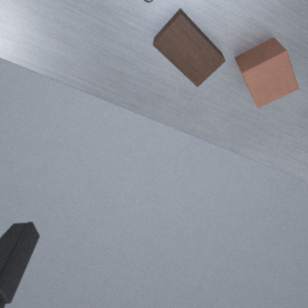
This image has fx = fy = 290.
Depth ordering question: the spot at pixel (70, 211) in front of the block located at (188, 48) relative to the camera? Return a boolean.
false
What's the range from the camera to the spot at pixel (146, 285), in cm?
234.7cm
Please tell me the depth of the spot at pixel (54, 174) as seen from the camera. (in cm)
166.1cm
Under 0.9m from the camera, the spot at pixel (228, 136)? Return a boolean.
true
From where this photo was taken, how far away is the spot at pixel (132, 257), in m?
2.118m
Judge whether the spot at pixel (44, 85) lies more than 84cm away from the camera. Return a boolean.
true
